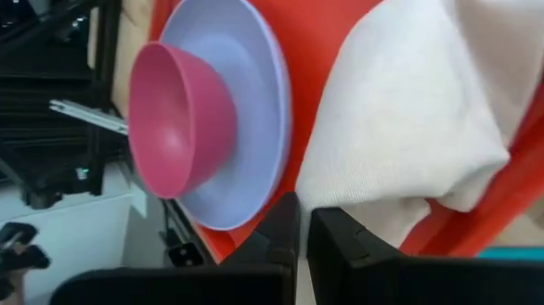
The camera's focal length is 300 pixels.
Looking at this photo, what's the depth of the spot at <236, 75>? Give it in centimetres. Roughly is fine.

The spot at <236, 75> sits about 32 cm away.

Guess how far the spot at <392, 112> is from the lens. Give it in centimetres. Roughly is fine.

About 12 cm.

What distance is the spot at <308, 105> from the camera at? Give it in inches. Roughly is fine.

The spot at <308, 105> sits about 10 in away.

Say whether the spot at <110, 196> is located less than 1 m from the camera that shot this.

no

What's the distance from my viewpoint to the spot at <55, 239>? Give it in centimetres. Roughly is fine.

It's 296 cm away.

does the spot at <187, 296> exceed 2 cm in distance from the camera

yes

